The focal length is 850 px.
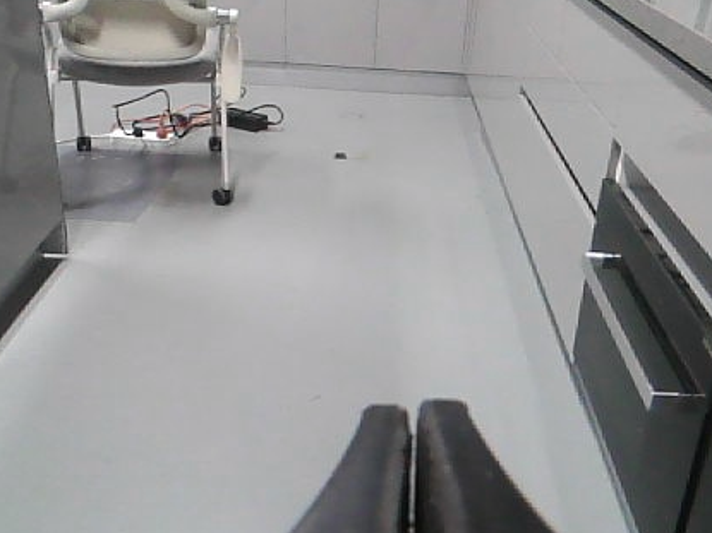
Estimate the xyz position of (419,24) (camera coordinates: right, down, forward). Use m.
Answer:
(0.287, -1.091, 3.812)

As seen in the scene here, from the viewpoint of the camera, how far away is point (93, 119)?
329.3 centimetres

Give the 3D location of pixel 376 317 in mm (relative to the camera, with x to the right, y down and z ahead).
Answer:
(50, 124, 2032)

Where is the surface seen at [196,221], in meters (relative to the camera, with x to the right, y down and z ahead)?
(-0.461, -0.129, 2.498)

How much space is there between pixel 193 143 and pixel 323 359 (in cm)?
152.0

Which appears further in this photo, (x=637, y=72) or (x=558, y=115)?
(x=558, y=115)

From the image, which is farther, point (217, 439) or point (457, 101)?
point (457, 101)

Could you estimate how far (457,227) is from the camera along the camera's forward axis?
2.547 metres

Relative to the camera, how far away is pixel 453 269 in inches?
89.54

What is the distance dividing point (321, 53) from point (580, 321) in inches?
101.22

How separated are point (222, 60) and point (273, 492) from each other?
4.876ft

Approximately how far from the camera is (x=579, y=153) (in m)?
1.678

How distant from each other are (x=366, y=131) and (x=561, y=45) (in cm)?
159.6

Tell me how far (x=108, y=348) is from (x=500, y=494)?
1872mm

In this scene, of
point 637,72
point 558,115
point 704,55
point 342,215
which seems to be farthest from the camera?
point 342,215

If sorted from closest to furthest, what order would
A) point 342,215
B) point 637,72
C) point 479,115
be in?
point 637,72 → point 342,215 → point 479,115

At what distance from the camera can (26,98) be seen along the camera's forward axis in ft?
6.502

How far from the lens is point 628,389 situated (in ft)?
4.272

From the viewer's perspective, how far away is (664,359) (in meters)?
1.140

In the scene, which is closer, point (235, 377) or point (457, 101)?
point (235, 377)

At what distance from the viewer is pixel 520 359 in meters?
1.879

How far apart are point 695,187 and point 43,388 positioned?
4.249ft

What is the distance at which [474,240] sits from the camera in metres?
2.458
